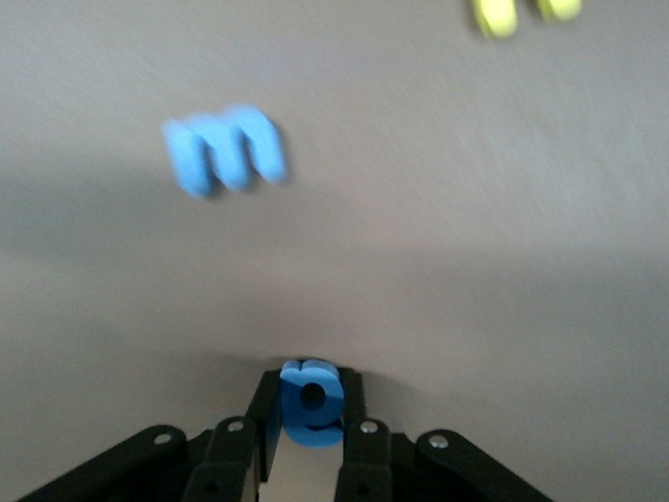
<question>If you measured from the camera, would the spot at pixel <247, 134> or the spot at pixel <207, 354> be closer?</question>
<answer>spot at pixel <247, 134></answer>
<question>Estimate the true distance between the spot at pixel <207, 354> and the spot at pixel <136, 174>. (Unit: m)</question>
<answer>0.073</answer>
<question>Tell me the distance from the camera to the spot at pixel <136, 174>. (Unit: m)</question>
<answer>0.148</answer>
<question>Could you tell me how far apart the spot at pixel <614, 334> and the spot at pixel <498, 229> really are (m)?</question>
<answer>0.062</answer>
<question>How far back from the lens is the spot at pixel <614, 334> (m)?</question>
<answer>0.153</answer>
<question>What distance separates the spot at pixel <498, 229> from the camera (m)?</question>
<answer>0.147</answer>
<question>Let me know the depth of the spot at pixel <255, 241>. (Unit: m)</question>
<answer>0.151</answer>
